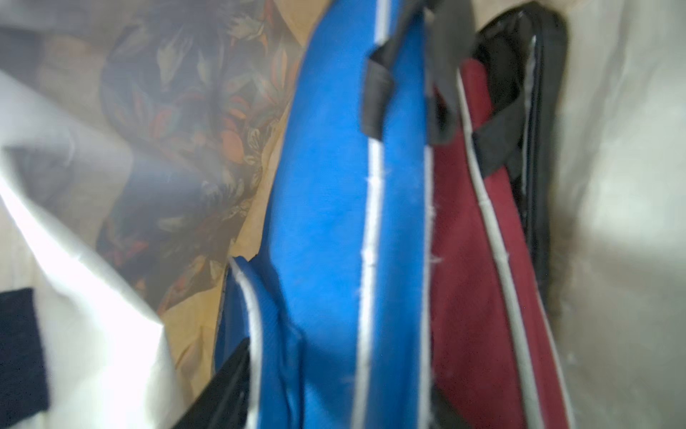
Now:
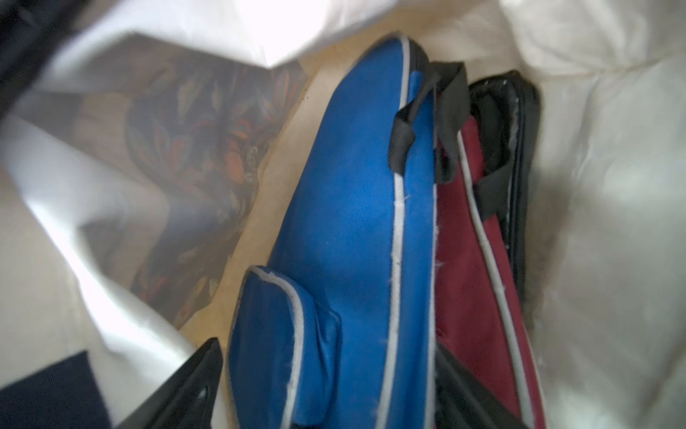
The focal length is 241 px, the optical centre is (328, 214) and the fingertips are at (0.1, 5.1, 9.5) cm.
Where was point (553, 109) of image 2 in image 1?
[583, 34]
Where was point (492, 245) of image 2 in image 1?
[495, 204]
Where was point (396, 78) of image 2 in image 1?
[372, 3]
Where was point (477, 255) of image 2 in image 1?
[476, 218]
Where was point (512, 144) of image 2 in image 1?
[527, 84]
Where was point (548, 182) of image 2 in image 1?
[578, 125]
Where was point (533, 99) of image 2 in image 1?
[555, 26]
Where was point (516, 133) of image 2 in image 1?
[533, 70]
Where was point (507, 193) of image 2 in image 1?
[522, 145]
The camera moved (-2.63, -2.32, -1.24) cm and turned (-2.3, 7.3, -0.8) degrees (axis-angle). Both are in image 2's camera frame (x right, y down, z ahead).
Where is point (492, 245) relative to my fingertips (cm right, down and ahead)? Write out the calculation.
Same point in image 1: (495, 204)
Lens distortion: small
With the camera's turn undone = (495, 204) rotated by (2.3, -7.3, 0.8) degrees = (453, 197)
Disparity in y = 197 - 245 = -48 px
Pixels from centre = 197 - 214 = -17 px
Depth = (focal length · move down - pixels from centre · move ahead) / disparity = (241 · (-2.32) - (-17) · (-1.24)) / (-48) = (-559.12 - 21.08) / (-48) = -580.2 / (-48) = 12.1 cm
Right of the camera = (x - centre x) · depth / focal length = (492 - 328) · 12.1 / 241 = 8.2 cm
Down from the camera = (y - centre y) · depth / focal length = (245 - 214) · 12.1 / 241 = 1.6 cm
From the fingertips = (right, down, depth) - fingertips = (8.2, 1.6, 12.1) - (0.1, 5.1, 9.5) = (8.1, -3.5, 2.6) cm
Between the fingers? no
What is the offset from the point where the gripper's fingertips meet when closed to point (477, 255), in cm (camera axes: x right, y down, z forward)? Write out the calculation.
Same point in image 1: (476, 218)
Lens distortion: small
With the camera's turn undone = (476, 218) rotated by (2.3, -7.3, 0.8) degrees = (437, 210)
Disparity in y = 210 - 255 = -45 px
Pixels from centre = 210 - 214 = -4 px
Depth = (focal length · move down - pixels from centre · move ahead) / disparity = (241 · (-2.32) - (-4) · (-1.24)) / (-45) = (-559.12 - 4.96) / (-45) = -564.08 / (-45) = 12.5 cm
Right of the camera = (x - centre x) · depth / focal length = (477 - 328) · 12.5 / 241 = 7.7 cm
Down from the camera = (y - centre y) · depth / focal length = (255 - 214) · 12.5 / 241 = 2.1 cm
From the fingertips = (right, down, depth) - fingertips = (7.7, 2.1, 12.5) - (0.1, 5.1, 9.5) = (7.6, -3.0, 3.0) cm
Between the fingers? no
